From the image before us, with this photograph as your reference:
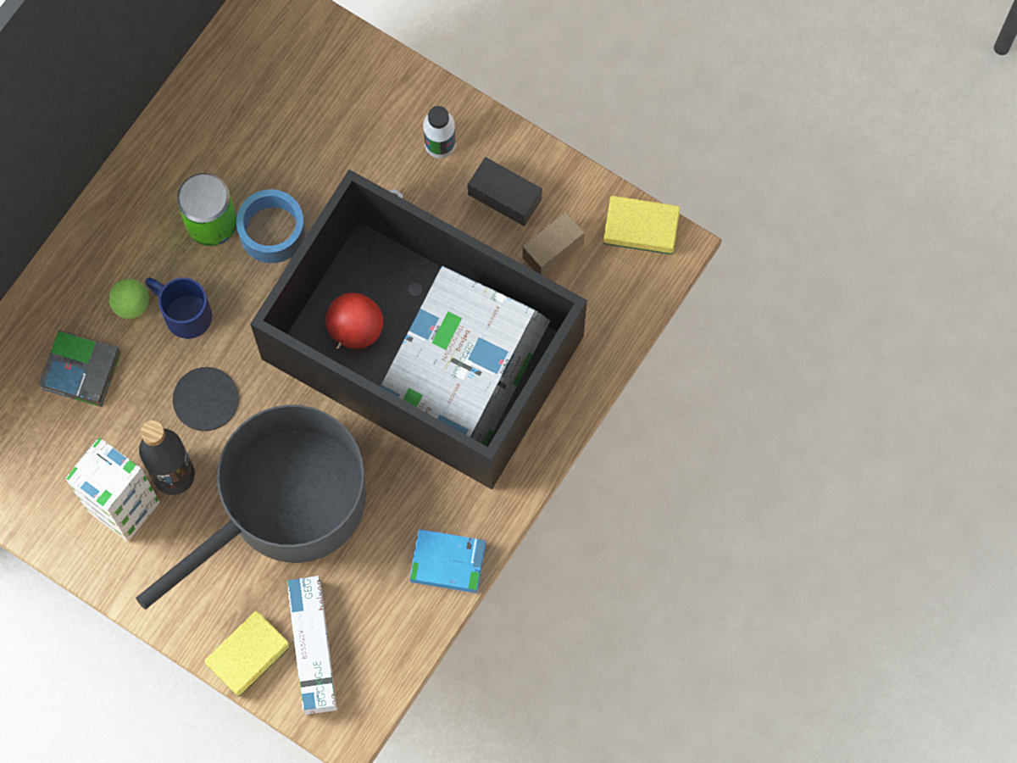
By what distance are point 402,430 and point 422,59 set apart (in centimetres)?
58.2

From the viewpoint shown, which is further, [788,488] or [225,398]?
[788,488]

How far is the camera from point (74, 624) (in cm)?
422.0

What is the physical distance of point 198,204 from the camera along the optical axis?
3.647 meters

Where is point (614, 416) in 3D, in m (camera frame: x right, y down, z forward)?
(0.177, 0.058, 4.317)

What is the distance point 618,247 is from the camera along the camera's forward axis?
3.745 metres

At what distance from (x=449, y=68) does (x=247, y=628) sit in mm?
1309

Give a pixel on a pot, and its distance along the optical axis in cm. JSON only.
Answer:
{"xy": [282, 491], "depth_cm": 364.1}

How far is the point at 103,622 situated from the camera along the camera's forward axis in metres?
4.221

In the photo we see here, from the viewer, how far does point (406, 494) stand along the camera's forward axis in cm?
364.3

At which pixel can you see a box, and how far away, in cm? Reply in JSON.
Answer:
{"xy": [113, 489], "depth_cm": 344.6}

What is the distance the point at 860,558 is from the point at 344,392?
107.2cm

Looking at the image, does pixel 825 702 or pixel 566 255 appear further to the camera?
pixel 825 702

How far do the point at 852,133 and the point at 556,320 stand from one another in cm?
100.9

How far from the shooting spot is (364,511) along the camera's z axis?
363.7 cm

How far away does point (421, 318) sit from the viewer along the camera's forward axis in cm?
361.0

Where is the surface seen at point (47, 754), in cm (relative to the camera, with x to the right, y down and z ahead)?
(-73.8, 59.8, 416.1)

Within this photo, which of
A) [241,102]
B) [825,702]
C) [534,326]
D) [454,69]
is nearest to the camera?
[534,326]

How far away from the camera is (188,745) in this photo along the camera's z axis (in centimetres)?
416.5
